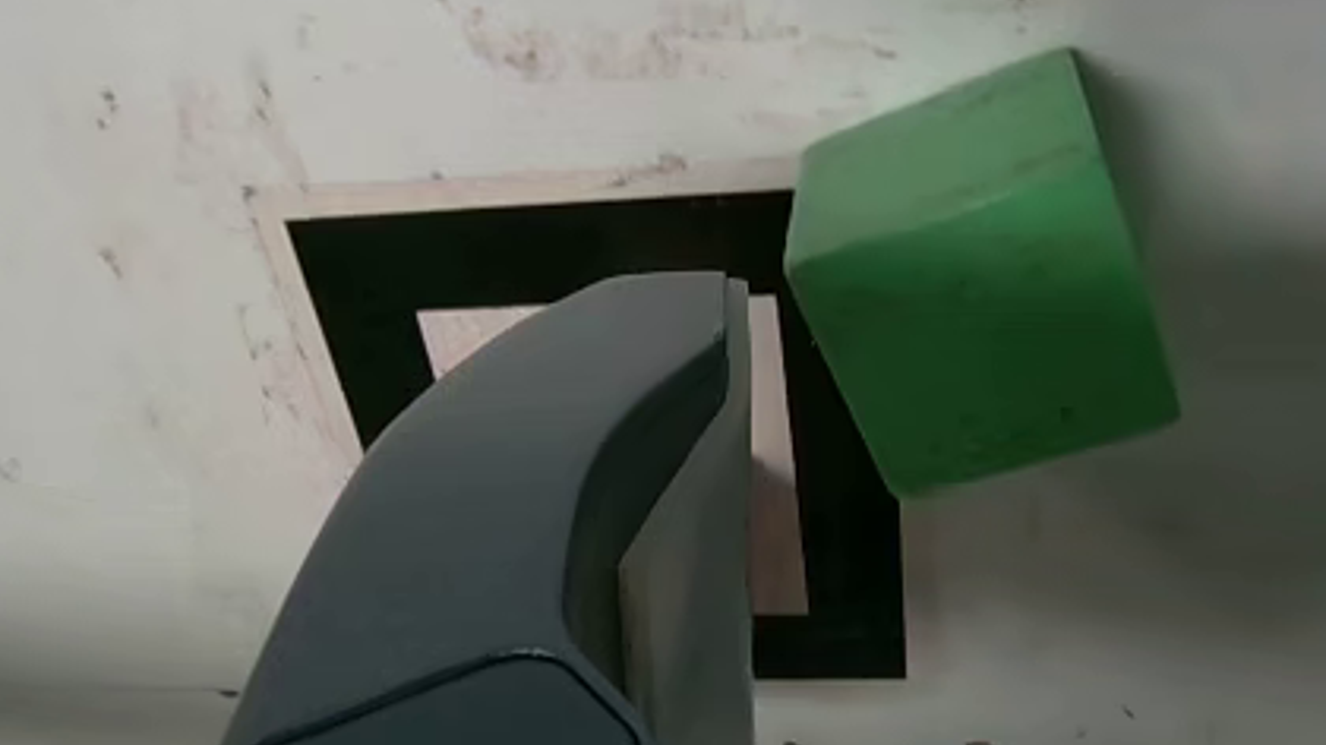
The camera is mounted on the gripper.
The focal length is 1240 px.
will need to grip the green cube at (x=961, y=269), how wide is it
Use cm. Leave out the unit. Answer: 4.0
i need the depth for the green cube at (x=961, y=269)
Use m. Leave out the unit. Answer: 0.151
